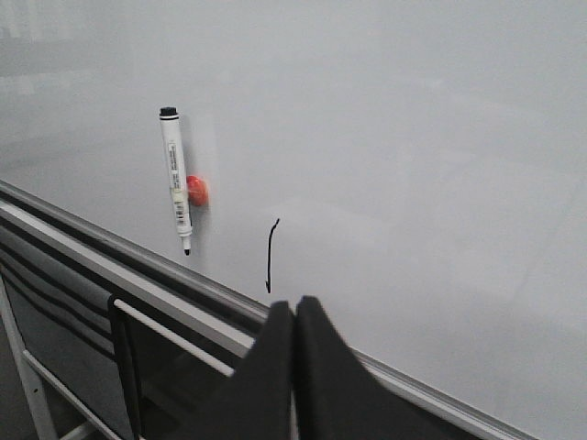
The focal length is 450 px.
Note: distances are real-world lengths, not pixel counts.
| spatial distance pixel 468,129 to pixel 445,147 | 1.6 cm. |
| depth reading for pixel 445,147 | 26.1 cm. |
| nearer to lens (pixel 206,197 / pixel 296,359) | Pixel 296,359. |
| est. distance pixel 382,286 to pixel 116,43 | 32.9 cm. |
